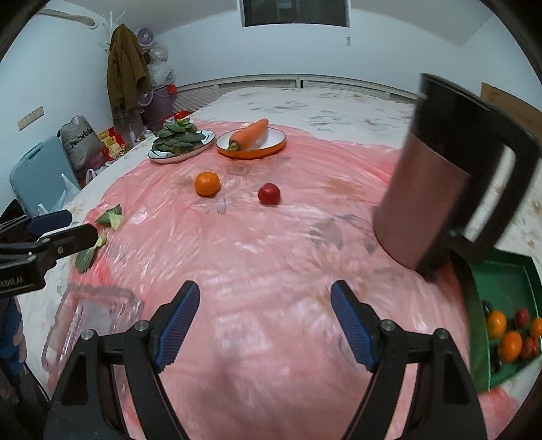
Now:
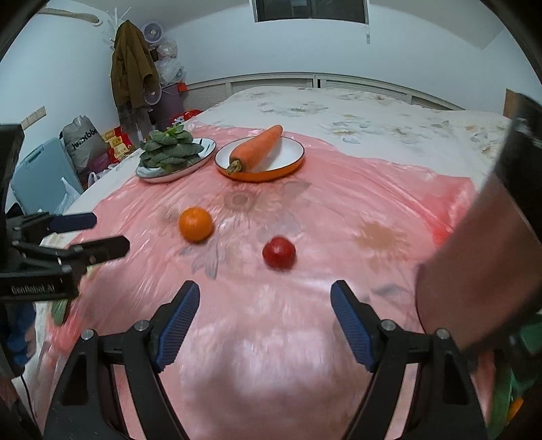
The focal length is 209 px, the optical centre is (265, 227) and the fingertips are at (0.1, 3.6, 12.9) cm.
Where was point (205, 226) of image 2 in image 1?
[215, 183]
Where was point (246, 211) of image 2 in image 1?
[244, 175]
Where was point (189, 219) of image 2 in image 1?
[203, 178]
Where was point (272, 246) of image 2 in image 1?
[264, 189]
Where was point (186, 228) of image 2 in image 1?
[201, 185]
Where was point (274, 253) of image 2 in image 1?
[266, 192]
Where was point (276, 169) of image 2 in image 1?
[265, 148]
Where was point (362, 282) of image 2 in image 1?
[328, 211]
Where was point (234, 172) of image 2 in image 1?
[233, 151]
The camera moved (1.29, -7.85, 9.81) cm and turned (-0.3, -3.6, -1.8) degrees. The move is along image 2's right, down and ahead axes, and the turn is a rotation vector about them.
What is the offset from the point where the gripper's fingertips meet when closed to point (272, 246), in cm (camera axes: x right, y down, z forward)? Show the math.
Match in image 1: (264, 189)
Lens distortion: small
Corrected for the turn = (264, 189) rotated by (0.3, 3.6, 1.8) degrees = (278, 188)
Shift in y = 188 - 246 = -58 px
Pixels from centre = 188 - 227 = -39 px
Depth = (focal length * move down - pixels from centre * move ahead) / shift = (209 * (-7.85) - (-39) * 9.81) / (-58) = (-1640.65 - (-382.59)) / (-58) = -1258.06 / (-58) = 21.7 cm
Right of the camera = (x - centre x) * depth / focal length = (272 - 265) * 21.7 / 209 = 0.7 cm
Down from the camera = (y - centre y) * depth / focal length = (246 - 227) * 21.7 / 209 = 2.0 cm
Offset = (right, down, depth) - fingertips = (0.7, 2.0, 21.7) - (0.1, 3.6, 12.9) = (0.6, -1.6, 8.8) cm
Between the fingers? no
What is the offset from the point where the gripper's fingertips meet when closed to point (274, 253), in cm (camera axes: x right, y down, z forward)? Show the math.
Match in image 1: (266, 192)
Lens distortion: small
Corrected for the turn = (266, 192) rotated by (0.3, 3.6, 1.8) degrees = (280, 191)
Shift in y = 191 - 253 = -62 px
Pixels from centre = 191 - 227 = -36 px
Depth = (focal length * move down - pixels from centre * move ahead) / shift = (209 * (-7.85) - (-36) * 9.81) / (-62) = (-1640.65 - (-353.16)) / (-62) = -1287.49 / (-62) = 20.8 cm
Right of the camera = (x - centre x) * depth / focal length = (274 - 265) * 20.8 / 209 = 0.9 cm
Down from the camera = (y - centre y) * depth / focal length = (253 - 227) * 20.8 / 209 = 2.6 cm
Offset = (right, down, depth) - fingertips = (0.9, 2.6, 20.8) - (0.1, 3.6, 12.9) = (0.8, -1.0, 7.9) cm
Between the fingers? no
